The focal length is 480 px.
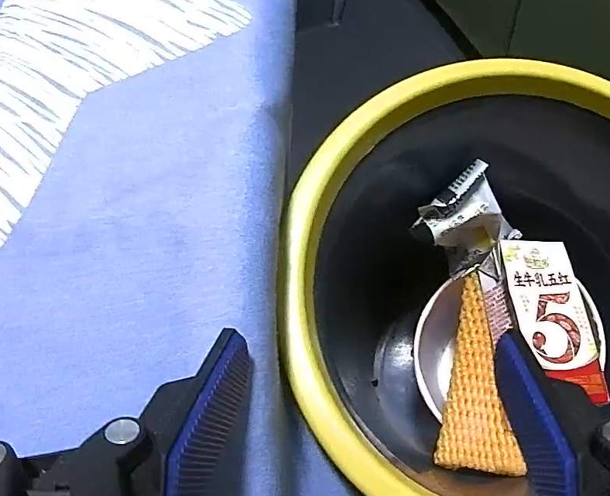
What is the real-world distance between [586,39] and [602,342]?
57.9 cm

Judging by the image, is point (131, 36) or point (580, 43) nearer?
point (131, 36)

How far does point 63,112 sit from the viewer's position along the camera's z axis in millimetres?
188

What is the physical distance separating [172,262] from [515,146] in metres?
0.198

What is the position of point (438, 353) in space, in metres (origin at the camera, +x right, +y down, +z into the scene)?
(0.089, 0.072, 0.309)

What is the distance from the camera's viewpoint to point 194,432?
0.087m

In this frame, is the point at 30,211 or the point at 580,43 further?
the point at 580,43

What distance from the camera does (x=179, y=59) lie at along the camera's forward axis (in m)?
0.188

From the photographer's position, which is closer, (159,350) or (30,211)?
(159,350)

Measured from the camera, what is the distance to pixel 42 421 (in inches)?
5.31

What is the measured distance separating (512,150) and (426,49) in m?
0.974

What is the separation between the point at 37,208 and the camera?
6.63 inches

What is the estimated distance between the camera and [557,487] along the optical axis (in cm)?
6.7

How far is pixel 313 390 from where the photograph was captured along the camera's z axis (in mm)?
167

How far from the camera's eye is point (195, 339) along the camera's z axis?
13.9 cm

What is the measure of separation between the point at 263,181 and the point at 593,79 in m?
0.183

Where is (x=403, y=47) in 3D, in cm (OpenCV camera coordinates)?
(24.1, -50.6, 111.2)

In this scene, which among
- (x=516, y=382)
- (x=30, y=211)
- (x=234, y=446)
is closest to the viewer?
(x=516, y=382)

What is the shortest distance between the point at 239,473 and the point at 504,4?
3.119 feet

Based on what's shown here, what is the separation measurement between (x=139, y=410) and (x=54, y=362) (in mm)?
37

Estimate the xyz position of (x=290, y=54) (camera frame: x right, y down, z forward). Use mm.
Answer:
(-8, -84, 197)

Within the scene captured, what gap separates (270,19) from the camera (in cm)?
19.4

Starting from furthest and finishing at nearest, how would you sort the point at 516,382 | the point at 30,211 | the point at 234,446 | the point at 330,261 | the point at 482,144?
1. the point at 482,144
2. the point at 330,261
3. the point at 30,211
4. the point at 234,446
5. the point at 516,382
